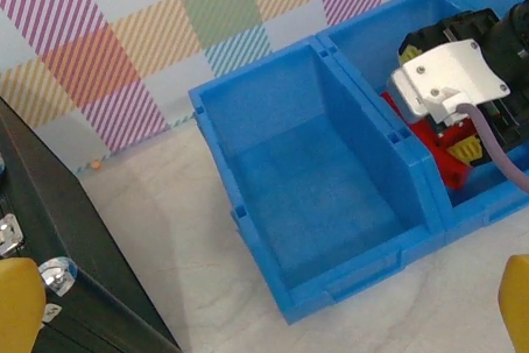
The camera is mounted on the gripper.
> Does the blue tray at (x=340, y=200) sit on the left-hand side of the gripper in this picture? Write 1 for yes and 0 for no.
0
> Operator question: is the black case at (x=105, y=336) on the right of the gripper? Write 1 for yes and 0 for no.
0
> I need the approach-axis distance from the fingertips to the blue tray at (x=340, y=200).
Approximately 12.7 in.
